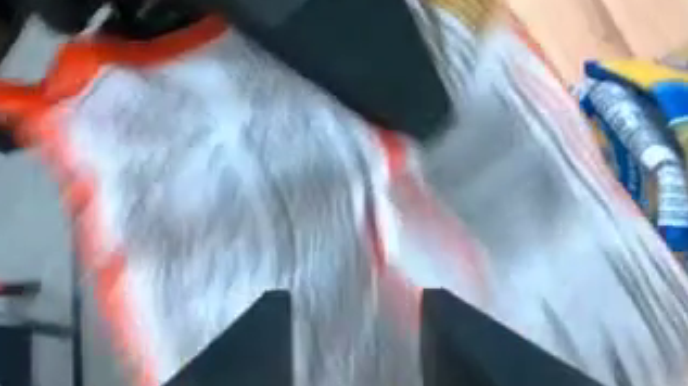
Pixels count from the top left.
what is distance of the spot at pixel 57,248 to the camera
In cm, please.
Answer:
around 284.9 cm
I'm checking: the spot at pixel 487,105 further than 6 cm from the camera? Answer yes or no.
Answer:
yes
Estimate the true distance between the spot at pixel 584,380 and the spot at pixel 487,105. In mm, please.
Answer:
around 76 mm
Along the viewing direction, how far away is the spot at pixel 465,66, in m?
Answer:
around 0.144 m
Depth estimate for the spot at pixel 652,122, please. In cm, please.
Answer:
around 31.8 cm
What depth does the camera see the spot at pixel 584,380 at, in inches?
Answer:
around 3.0 in
